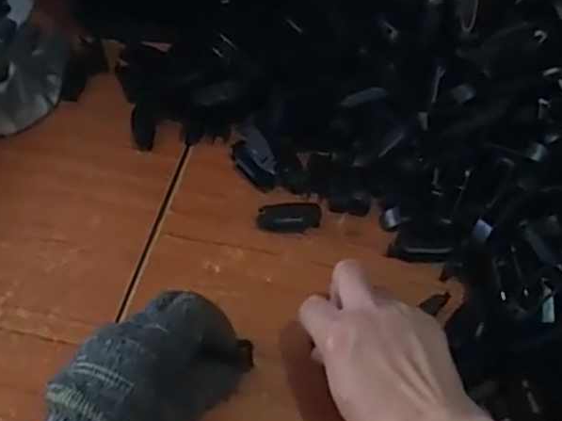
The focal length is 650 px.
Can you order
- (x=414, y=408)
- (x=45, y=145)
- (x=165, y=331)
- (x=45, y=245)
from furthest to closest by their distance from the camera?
1. (x=45, y=145)
2. (x=45, y=245)
3. (x=165, y=331)
4. (x=414, y=408)

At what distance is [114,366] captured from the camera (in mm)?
373

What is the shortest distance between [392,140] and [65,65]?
31.1cm

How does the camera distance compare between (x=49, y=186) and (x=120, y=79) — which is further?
(x=120, y=79)

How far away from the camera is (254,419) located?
17.05 inches

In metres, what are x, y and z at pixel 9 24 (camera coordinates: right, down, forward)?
(-0.263, -0.180, 0.632)

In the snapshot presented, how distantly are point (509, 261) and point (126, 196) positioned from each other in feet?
0.998

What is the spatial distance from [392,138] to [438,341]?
0.190m

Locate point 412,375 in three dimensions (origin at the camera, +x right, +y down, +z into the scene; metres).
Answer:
(0.073, 0.091, 0.356)

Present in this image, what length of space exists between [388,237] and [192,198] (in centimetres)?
16.3

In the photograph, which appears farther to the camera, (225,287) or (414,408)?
(225,287)

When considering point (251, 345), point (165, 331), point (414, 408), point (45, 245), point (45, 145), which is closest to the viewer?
point (414, 408)

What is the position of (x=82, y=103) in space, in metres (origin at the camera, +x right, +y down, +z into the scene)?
(-0.181, -0.098, 0.593)

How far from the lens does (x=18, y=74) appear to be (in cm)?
55.8

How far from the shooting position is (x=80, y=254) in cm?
50.4

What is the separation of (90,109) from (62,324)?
0.210 metres

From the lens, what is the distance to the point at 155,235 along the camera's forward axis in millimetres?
515

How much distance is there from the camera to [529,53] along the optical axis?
507 mm

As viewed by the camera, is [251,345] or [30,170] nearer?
[251,345]

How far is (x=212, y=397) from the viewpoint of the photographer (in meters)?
0.422

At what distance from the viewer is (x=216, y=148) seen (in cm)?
56.5

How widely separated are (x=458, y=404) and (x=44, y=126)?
16.70 inches

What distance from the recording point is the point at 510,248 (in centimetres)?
44.7
